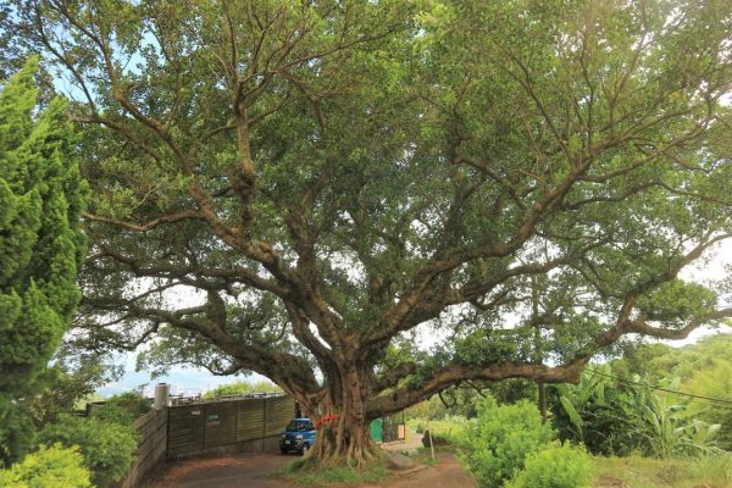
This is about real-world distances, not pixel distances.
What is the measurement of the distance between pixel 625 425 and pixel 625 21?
38.1 ft

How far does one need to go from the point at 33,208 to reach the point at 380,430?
21448 millimetres

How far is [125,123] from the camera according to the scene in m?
11.3

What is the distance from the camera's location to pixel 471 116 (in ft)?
36.5

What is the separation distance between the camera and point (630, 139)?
30.3ft

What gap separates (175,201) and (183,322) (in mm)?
5936

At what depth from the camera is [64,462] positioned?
5855 mm

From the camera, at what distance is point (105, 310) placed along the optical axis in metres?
15.3

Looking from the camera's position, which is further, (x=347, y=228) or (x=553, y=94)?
(x=347, y=228)

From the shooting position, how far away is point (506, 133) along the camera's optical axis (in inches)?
443

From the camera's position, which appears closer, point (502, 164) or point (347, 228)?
point (502, 164)

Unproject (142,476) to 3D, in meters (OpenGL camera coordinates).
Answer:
(-5.49, -5.69, -13.02)

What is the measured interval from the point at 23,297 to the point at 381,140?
843 cm

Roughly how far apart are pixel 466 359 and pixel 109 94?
1050 cm

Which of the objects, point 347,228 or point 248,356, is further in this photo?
point 248,356

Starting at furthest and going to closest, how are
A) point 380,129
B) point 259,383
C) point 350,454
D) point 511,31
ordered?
point 259,383 > point 350,454 > point 380,129 > point 511,31

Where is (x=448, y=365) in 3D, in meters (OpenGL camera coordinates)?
(2.29, -3.37, -14.77)

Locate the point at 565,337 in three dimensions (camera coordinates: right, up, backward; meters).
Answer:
(5.10, -2.38, -13.58)

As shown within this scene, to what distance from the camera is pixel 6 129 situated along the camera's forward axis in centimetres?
528

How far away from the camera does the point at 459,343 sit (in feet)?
47.4

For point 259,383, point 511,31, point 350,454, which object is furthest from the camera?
point 259,383

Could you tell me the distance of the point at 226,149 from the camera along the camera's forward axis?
476 inches

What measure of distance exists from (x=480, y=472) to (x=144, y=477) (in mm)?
9397
